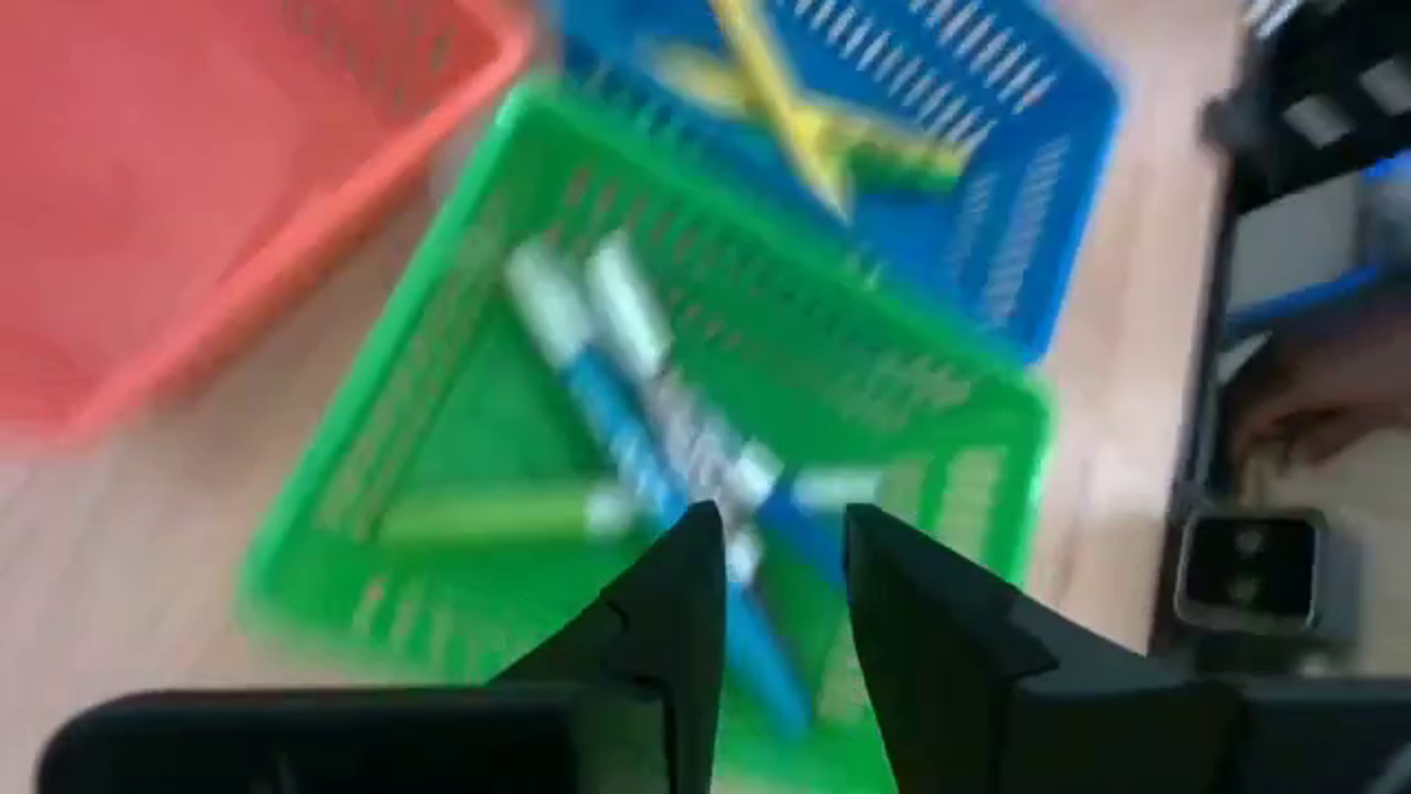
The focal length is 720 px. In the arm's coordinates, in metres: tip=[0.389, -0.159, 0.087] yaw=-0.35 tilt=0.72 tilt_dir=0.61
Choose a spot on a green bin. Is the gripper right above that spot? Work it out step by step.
Green bin: pixel (927, 376)
Where the gripper would land: (599, 546)
Error right in the image ≈ 0.072 m
Error up in the image ≈ 0.043 m
Image right, in the arm's axes = (cos(yaw), sin(yaw)) = (cos(-0.35), sin(-0.35)) = (0.939, -0.343)
Image up, in the arm's axes = (-sin(yaw), cos(yaw)) = (0.343, 0.939)
Move = error right * image right + error up * image up = 0.072 * (0.939, -0.343) + 0.043 * (0.343, 0.939) = (0.082, 0.016) m
New position = tip + move = (0.389, -0.159) + (0.082, 0.016) = (0.471, -0.143) m
Length of the move = sqrt(0.082^2 + 0.016^2) = 0.084 m
Lined up (within 0.02 m)? 0.084 >= 0.02, so no
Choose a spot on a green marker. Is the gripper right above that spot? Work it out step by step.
Green marker: pixel (488, 519)
Where the gripper would land: (599, 546)
Error right in the image ≈ -0.031 m
Error up in the image ≈ 0.006 m
Image right, in the arm's axes = (cos(yaw), sin(yaw)) = (cos(-0.35), sin(-0.35)) = (0.939, -0.343)
Image up, in the arm's axes = (-sin(yaw), cos(yaw)) = (0.343, 0.939)
Move = error right * image right + error up * image up = -0.031 * (0.939, -0.343) + 0.006 * (0.343, 0.939) = (-0.027, 0.016) m
New position = tip + move = (0.389, -0.159) + (-0.027, 0.016) = (0.362, -0.143) m
Length of the move = sqrt((-0.027)^2 + 0.016^2) = 0.031 m
Lined up (within 0.02 m)? 0.031 >= 0.02, so no
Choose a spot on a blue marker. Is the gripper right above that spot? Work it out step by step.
Blue marker: pixel (642, 473)
Where the gripper would land: (599, 546)
Error right in the image ≈ 0.002 m
Error up in the image ≈ 0.017 m
Image right, in the arm's axes = (cos(yaw), sin(yaw)) = (cos(-0.35), sin(-0.35)) = (0.939, -0.343)
Image up, in the arm's axes = (-sin(yaw), cos(yaw)) = (0.343, 0.939)
Move = error right * image right + error up * image up = 0.002 * (0.939, -0.343) + 0.017 * (0.343, 0.939) = (0.008, 0.015) m
New position = tip + move = (0.389, -0.159) + (0.008, 0.015) = (0.397, -0.144) m
Length of the move = sqrt(0.008^2 + 0.015^2) = 0.017 m
Lined up (within 0.02 m)? 0.017 < 0.02, so yes
